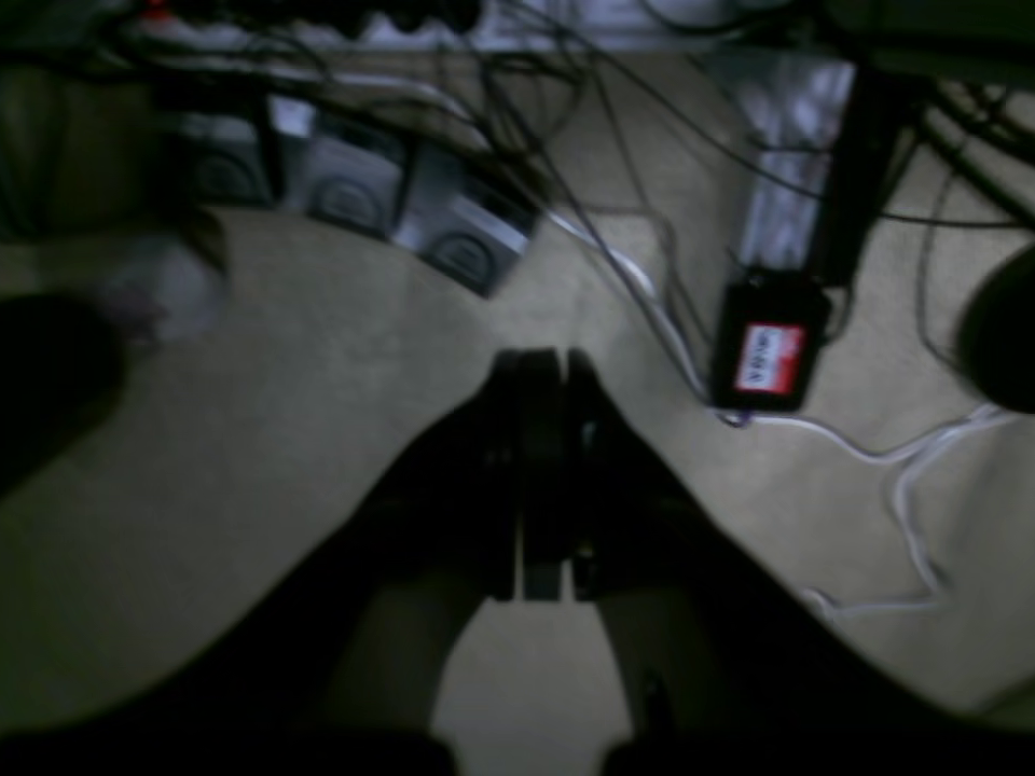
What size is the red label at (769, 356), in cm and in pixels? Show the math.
Physical size: about 7.4 cm
Opposite edges: (762, 392), (776, 324)
Size in pixels = sqrt((776 - 762)^2 + (392 - 324)^2) = 69 px
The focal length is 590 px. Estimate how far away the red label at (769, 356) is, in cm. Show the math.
Distance = focal length * physical size / size in pixels = 590 * 7.4 / 69 = 63.3 cm
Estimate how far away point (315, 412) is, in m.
0.744
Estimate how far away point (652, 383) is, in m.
0.690
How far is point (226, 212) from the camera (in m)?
0.628
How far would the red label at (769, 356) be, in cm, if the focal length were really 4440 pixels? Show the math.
Distance = focal length * physical size / size in pixels = 4440 * 7.4 / 69 = 476.2 cm
